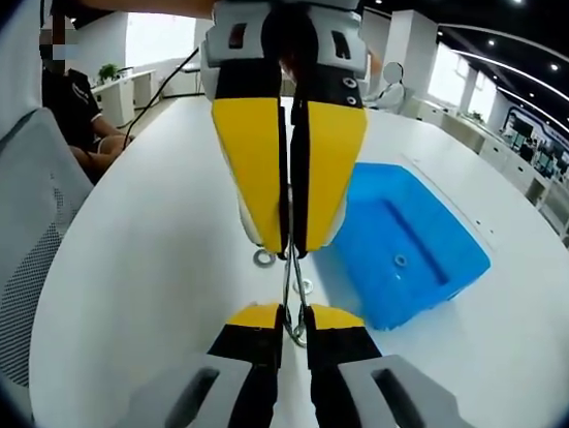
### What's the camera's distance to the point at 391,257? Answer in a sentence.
The camera is 19.3 centimeters from the point at 391,257.

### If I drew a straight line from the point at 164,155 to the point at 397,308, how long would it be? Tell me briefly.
Around 35.9 centimeters.

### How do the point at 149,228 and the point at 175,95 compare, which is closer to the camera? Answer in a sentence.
It's the point at 149,228.

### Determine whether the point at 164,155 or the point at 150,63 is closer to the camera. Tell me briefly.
Looks like the point at 164,155.

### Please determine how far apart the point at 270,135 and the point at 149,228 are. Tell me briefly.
Straight line: 19.1 centimeters.

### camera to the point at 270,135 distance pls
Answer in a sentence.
I'd say 5.9 centimeters.

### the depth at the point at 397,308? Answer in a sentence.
The camera is 11.6 centimeters from the point at 397,308.

